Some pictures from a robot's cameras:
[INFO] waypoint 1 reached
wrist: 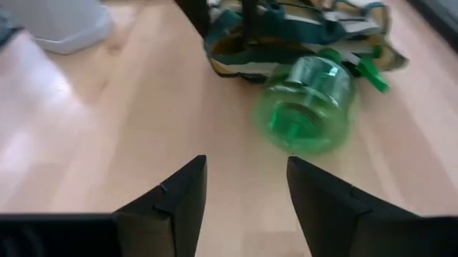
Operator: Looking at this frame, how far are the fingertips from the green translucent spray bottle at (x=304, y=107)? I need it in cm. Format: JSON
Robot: {"answer_cm": 10.1}
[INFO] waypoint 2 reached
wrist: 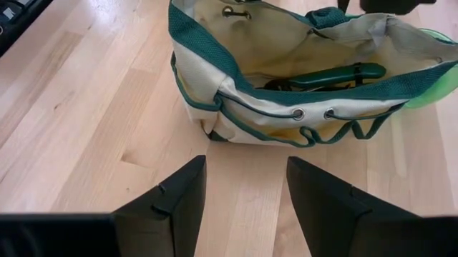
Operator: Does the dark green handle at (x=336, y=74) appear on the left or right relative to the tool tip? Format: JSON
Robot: {"answer": "right"}
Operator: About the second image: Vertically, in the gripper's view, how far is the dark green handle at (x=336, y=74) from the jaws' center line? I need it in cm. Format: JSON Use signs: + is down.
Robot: {"down_cm": -2.6}
